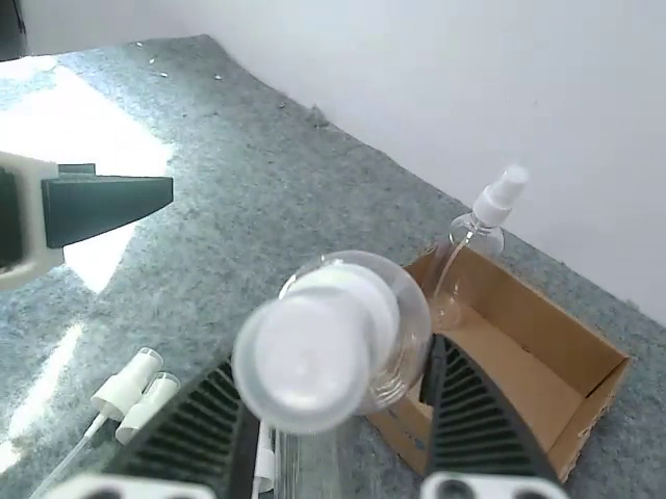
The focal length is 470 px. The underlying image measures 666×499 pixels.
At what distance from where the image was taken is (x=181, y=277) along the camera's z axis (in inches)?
13.77

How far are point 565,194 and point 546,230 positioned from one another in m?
0.046

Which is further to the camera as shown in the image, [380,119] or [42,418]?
[380,119]

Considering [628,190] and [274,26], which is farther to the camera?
[274,26]

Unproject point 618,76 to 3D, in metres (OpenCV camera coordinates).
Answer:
(0.237, -0.149, 0.403)

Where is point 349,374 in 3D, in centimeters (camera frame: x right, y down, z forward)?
(0.1, 2.0, 7.6)

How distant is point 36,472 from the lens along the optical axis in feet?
0.800

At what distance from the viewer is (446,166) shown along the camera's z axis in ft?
1.806

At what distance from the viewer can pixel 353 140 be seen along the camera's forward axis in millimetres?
552

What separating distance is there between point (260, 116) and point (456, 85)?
0.727ft

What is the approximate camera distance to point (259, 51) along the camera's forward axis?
0.657 m

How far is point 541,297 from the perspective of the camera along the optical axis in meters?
0.360

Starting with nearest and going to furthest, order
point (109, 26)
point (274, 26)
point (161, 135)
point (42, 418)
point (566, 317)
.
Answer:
point (42, 418) → point (566, 317) → point (161, 135) → point (274, 26) → point (109, 26)

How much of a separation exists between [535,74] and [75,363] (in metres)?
0.447

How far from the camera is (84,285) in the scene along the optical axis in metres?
0.328

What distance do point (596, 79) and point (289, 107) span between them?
1.092ft

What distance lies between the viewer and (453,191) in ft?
1.838

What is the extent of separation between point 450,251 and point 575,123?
0.202 meters

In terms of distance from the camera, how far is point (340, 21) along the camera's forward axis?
55.3cm

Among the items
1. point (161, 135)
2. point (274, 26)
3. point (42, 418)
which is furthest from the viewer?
point (274, 26)

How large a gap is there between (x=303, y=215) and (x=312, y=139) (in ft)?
0.457

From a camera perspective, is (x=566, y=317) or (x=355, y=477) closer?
(x=355, y=477)

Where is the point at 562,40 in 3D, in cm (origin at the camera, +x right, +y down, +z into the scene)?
(19.6, -18.8, 42.0)
